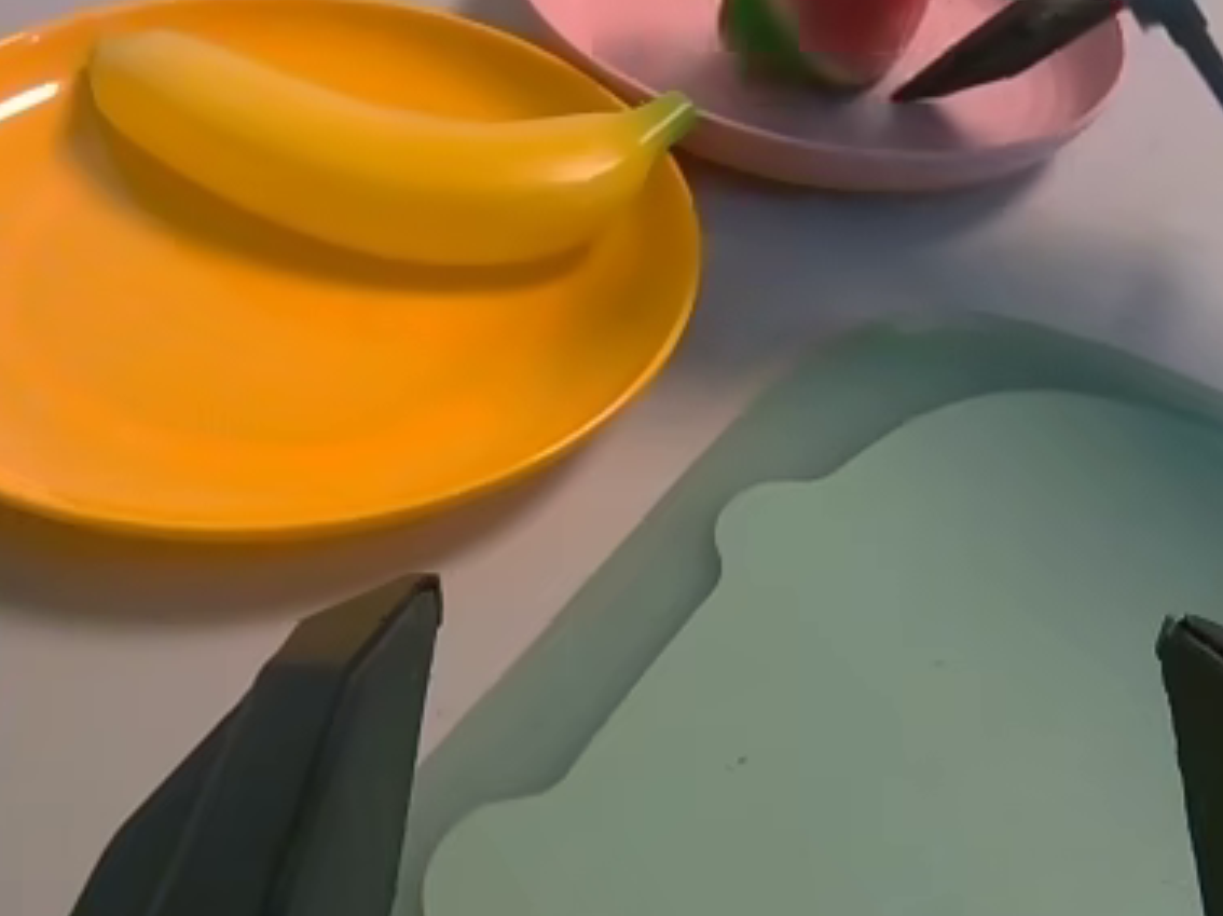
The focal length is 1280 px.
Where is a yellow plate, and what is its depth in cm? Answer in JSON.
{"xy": [101, 344], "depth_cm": 28.5}
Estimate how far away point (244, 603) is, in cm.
25.5
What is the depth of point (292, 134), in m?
0.305
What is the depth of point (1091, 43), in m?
0.405
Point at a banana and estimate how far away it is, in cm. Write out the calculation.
Position in the image: (354, 173)
Endpoints: (111, 123), (637, 190)
Apparent span = √((637 − 111)² + (190 − 123)²) = 530 px
Actual span ≈ 13.4 cm
Distance from the camera = focal length × actual span ÷ apparent span = 1280 × 13.4 ÷ 530 = 32.4 cm
